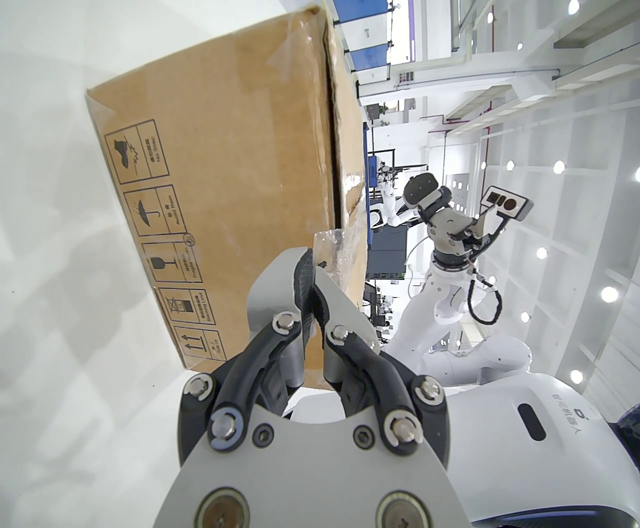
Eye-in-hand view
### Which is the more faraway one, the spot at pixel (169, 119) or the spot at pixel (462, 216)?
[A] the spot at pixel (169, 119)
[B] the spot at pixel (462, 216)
B

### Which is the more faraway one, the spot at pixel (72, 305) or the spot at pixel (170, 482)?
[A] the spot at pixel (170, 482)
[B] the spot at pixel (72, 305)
A

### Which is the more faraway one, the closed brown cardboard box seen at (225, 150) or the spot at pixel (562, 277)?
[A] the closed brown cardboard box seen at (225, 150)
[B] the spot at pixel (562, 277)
B

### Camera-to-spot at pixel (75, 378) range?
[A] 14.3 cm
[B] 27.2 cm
A

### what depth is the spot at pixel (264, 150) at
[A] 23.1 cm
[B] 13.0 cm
B

